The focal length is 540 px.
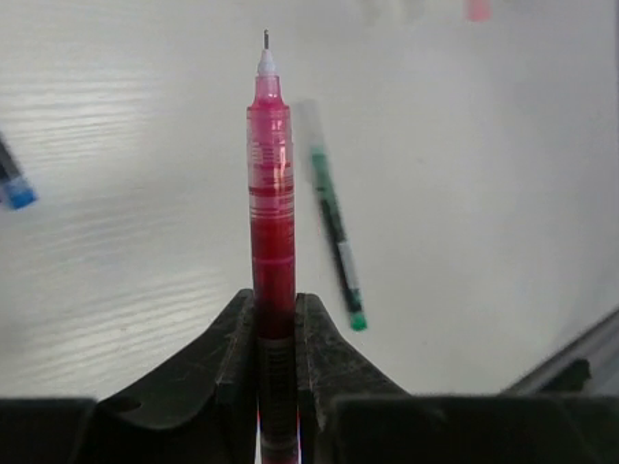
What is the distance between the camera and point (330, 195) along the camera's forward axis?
1.015ft

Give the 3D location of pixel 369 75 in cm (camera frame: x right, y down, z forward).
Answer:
(3.7, -9.7, 33.7)

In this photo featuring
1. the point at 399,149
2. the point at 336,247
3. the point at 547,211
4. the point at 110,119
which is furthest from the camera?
the point at 547,211

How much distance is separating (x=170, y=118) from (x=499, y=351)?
34.5 centimetres

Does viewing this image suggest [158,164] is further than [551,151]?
No

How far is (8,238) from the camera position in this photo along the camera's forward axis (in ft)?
0.66

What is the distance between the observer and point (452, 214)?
15.85 inches

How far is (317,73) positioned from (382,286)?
140 millimetres

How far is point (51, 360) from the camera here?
213 mm

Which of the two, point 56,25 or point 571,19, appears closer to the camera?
point 56,25

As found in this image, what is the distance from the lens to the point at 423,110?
376 millimetres

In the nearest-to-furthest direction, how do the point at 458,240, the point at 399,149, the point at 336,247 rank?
the point at 336,247 → the point at 399,149 → the point at 458,240

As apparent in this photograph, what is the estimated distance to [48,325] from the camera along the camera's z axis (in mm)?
212

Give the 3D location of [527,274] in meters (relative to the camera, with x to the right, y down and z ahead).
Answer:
(0.198, 0.039, 0.487)

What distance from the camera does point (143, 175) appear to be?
238 mm

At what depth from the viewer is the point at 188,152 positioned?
0.25 metres

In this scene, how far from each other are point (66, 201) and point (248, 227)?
9.2 cm

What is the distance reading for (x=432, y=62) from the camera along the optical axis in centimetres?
38.1

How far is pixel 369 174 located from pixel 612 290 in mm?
451

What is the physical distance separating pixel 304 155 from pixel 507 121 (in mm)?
233

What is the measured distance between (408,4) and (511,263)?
0.23 m

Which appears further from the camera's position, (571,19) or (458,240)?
(571,19)

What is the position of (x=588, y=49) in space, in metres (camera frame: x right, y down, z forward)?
(0.291, -0.190, 0.564)
